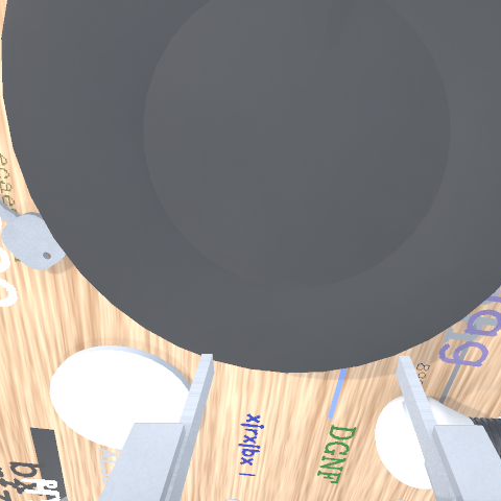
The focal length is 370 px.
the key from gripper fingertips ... 155 millimeters
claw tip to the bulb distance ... 103 millimeters
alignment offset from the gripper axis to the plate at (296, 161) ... left by 3 millimeters, up by 62 millimeters
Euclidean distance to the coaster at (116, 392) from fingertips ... 154 millimeters
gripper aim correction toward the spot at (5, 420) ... left by 196 millimeters, down by 110 millimeters
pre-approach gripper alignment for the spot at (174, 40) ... left by 51 millimeters, up by 109 millimeters
